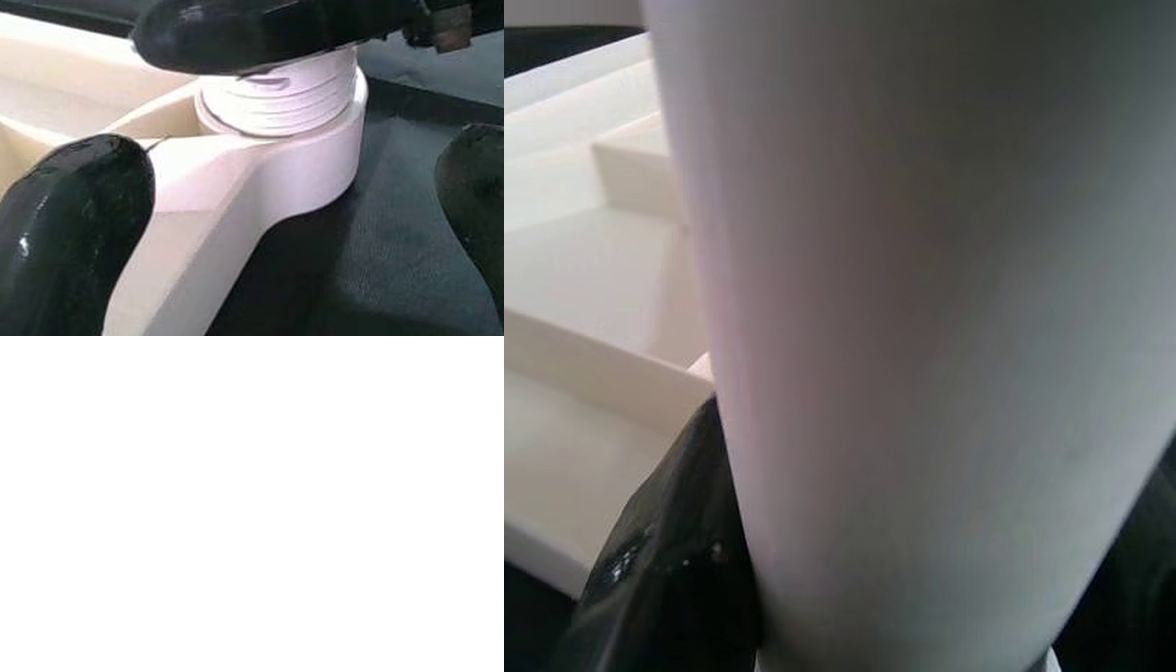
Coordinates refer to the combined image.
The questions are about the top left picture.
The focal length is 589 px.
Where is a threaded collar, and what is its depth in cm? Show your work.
Position in the image: (280, 112)
Edges: (204, 116), (355, 84)
Span in the image = √((355 - 204)² + (116 - 84)²) = 154 px
Real span ≈ 5.3 cm
Depth = focal length × real span / span in the image = 589 × 5.3 / 154 = 20.3 cm
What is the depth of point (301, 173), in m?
0.205
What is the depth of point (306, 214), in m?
0.225
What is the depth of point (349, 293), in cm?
19.8
